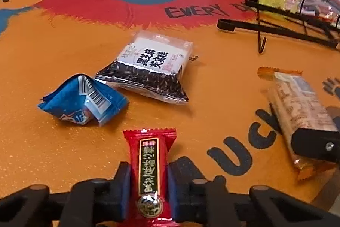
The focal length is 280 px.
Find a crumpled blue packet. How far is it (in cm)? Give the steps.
Pixel: (84, 105)
Edge pixels: (56, 88), (113, 117)
Size in pixels = √((113 − 56)² + (117 − 88)²) = 64 px
Real size ≈ 4.4 cm
Distance from the camera = focal length × real size / size in pixels = 280 × 4.4 / 64 = 19.2 cm
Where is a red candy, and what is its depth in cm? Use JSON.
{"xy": [151, 175], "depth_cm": 13.9}
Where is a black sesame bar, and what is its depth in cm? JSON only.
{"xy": [149, 70], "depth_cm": 20.6}
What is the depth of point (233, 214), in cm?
7.8
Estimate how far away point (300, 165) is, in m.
0.17
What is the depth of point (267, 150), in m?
0.20
